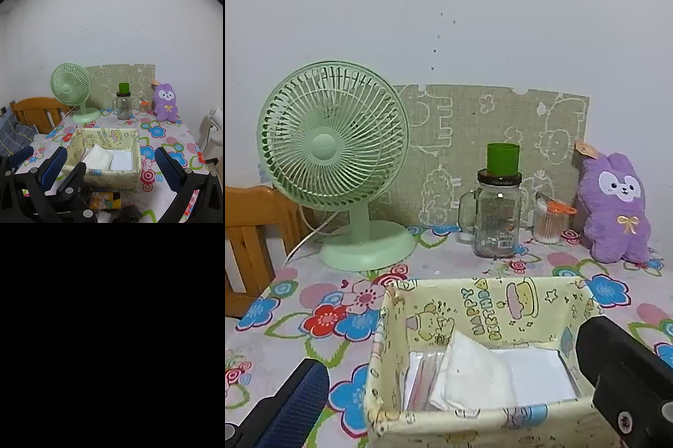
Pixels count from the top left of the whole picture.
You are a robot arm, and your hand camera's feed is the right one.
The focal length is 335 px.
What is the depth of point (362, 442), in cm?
25.7
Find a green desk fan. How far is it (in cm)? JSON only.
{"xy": [335, 158], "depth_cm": 38.3}
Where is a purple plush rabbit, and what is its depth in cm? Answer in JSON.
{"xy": [616, 208], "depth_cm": 53.8}
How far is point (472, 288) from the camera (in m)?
0.314
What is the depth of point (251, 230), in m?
0.630
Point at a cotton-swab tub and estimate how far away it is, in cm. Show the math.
Pixel: (549, 224)
Edge pixels: (534, 216), (568, 228)
Size in pixels = √((568 − 534)² + (228 − 216)²) = 36 px
True size ≈ 6.8 cm
Distance from the camera = focal length × true size / size in pixels = 335 × 6.8 / 36 = 63.3 cm
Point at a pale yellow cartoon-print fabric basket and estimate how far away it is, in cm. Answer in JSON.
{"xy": [477, 435], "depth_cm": 19.4}
